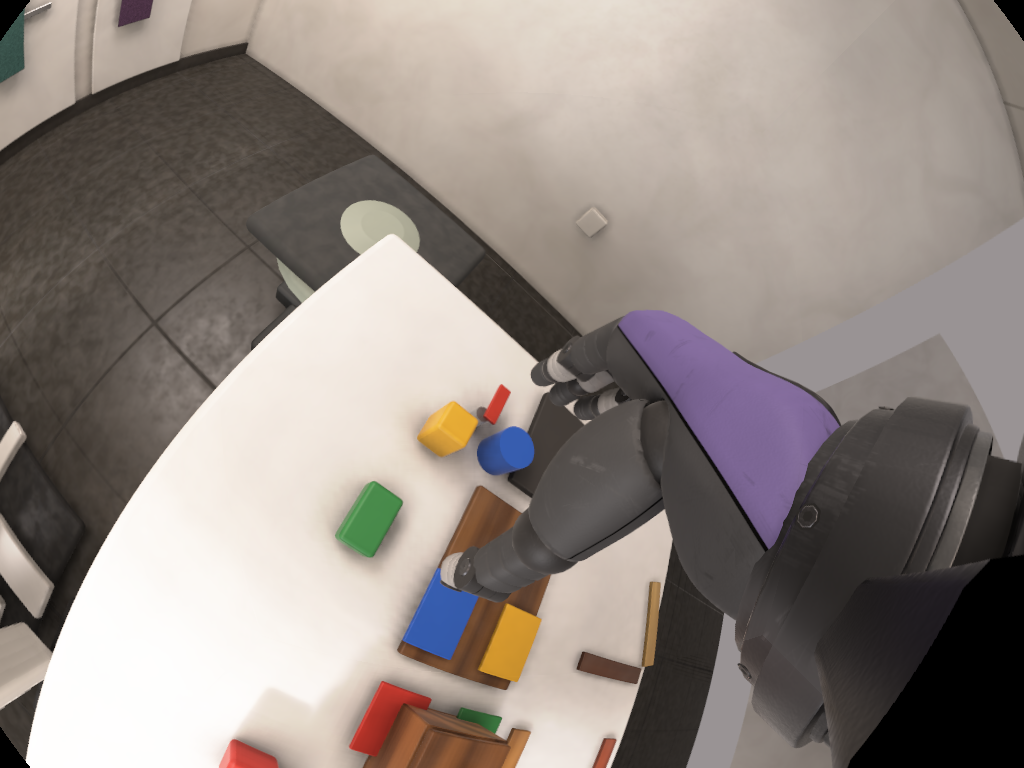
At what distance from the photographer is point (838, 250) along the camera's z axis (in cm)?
113.8

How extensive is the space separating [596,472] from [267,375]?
14.64 inches

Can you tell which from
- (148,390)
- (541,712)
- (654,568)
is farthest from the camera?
(148,390)

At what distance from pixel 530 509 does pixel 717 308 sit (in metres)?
1.882

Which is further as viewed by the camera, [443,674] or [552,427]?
[552,427]

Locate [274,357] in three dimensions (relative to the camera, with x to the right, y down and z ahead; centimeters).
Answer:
(-25.4, -2.8, 34.1)

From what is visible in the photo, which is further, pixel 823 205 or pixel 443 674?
pixel 823 205

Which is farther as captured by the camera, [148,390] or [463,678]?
[148,390]

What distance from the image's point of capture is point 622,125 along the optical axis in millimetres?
1210

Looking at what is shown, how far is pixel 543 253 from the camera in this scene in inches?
70.58

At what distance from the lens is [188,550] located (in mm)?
220

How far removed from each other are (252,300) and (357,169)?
62.4 cm

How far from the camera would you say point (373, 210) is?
0.701 meters

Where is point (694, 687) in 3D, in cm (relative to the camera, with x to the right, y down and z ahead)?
(116.7, 194.1, 160.7)

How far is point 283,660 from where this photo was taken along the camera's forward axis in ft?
0.760

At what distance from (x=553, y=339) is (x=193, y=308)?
1.610 meters

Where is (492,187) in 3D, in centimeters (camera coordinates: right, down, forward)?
(-9.4, -94.8, 161.9)

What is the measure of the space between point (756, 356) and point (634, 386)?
2068 mm

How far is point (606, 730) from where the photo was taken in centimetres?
39.1

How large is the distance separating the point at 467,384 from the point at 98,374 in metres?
1.162

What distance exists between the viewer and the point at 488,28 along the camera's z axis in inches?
41.01

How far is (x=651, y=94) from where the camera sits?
1.070 m

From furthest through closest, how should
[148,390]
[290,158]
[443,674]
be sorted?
[290,158]
[148,390]
[443,674]
